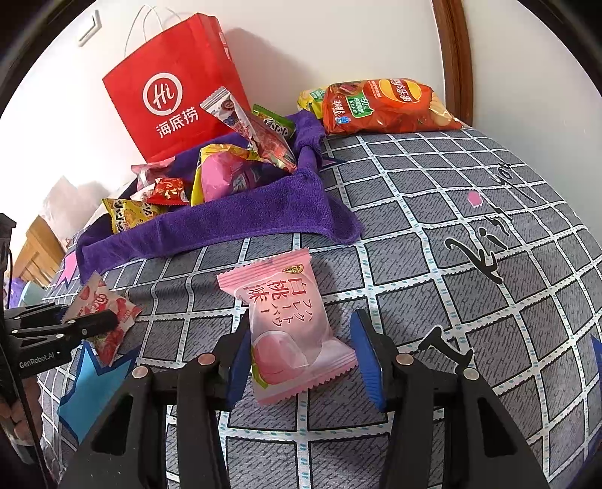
From the camera's viewpoint, the closer of the spot at 469,202 and the spot at 203,84 is the spot at 469,202.
Of the spot at 402,115 and the spot at 485,192, the one nearer the lens is the spot at 485,192.
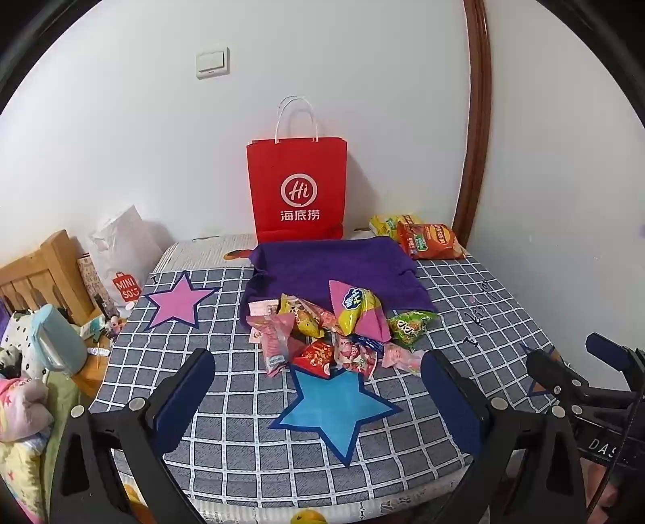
From the camera's viewpoint, the closer of the spot at 169,282 and the spot at 410,430 is the spot at 410,430.
Of the spot at 336,369 and the spot at 161,160, the one nearer the lens is the spot at 336,369.
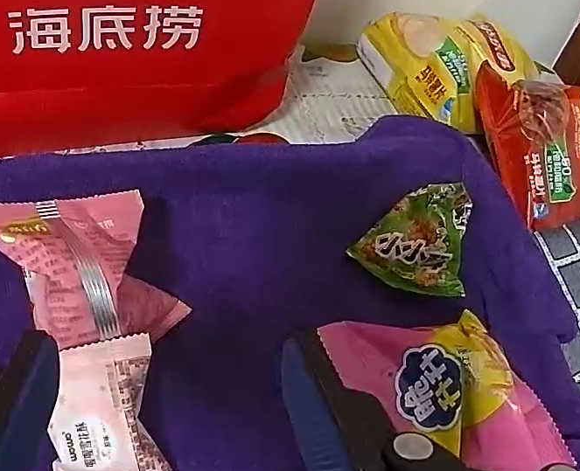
From the camera's viewpoint, the closer of the spot at 549,154 and the spot at 185,366 is the spot at 185,366.
Of the spot at 527,176 and the spot at 82,162, the one nearer the lens is the spot at 82,162.
